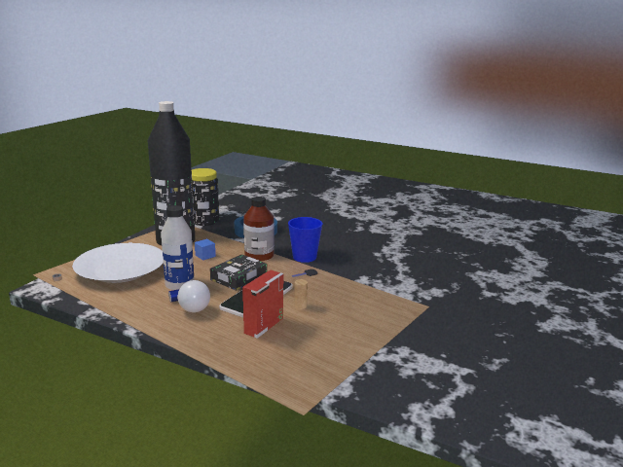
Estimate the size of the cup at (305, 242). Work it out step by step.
Real size ~ 10.1 cm
Edge pixels: (305, 217), (305, 262)
Size in the image = 262 - 217 = 45 px
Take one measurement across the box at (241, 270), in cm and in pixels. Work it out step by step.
Real size ~ 9.6 cm
Edge pixels: (217, 282), (260, 261)
Size in the image = sqrt((260 - 217)**2 + (282 - 261)**2) = 48 px
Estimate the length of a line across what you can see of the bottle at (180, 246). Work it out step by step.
Real size ~ 5.3 cm
Edge pixels: (163, 248), (192, 246)
Size in the image = sqrt((192 - 163)**2 + (248 - 246)**2) = 29 px
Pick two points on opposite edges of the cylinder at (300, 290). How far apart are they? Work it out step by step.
Real size ~ 5.4 cm
Edge pixels: (300, 279), (300, 308)
Size in the image = 308 - 279 = 29 px
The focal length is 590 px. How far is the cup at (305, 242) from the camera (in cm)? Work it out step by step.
Depth = focal length * real size / size in the image = 590 * 10.1 / 45 = 132.4 cm
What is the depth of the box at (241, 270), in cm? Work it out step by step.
Depth = focal length * real size / size in the image = 590 * 9.6 / 48 = 118.0 cm
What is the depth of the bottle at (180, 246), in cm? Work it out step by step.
Depth = focal length * real size / size in the image = 590 * 5.3 / 29 = 107.8 cm
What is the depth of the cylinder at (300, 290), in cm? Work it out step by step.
Depth = focal length * real size / size in the image = 590 * 5.4 / 29 = 109.9 cm
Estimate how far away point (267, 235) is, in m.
1.235
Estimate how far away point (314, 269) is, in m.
1.209
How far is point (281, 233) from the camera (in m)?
1.395
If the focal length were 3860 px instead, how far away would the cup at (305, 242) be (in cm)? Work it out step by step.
Depth = focal length * real size / size in the image = 3860 * 10.1 / 45 = 866.4 cm
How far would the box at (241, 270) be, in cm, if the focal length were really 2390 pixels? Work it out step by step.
Depth = focal length * real size / size in the image = 2390 * 9.6 / 48 = 478.0 cm
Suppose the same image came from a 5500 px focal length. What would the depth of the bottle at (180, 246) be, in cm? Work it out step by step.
Depth = focal length * real size / size in the image = 5500 * 5.3 / 29 = 1005.2 cm
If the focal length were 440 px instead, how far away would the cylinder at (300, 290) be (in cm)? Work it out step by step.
Depth = focal length * real size / size in the image = 440 * 5.4 / 29 = 81.9 cm
